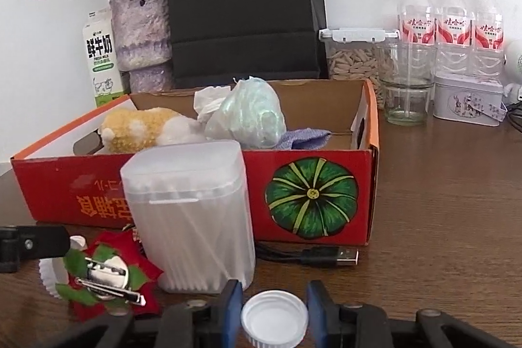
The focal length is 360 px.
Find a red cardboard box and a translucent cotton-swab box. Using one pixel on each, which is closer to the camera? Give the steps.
Red cardboard box: at (322, 193), depth ≈ 22.3 cm
Translucent cotton-swab box: at (190, 213), depth ≈ 18.0 cm
Depths: 18.0 < 22.3
Answer: translucent cotton-swab box
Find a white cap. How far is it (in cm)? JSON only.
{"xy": [273, 321], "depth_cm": 12.3}
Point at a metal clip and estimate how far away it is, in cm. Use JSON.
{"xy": [108, 275], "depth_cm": 18.2}
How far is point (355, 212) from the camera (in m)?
0.225
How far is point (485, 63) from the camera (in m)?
0.482
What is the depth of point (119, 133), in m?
0.346
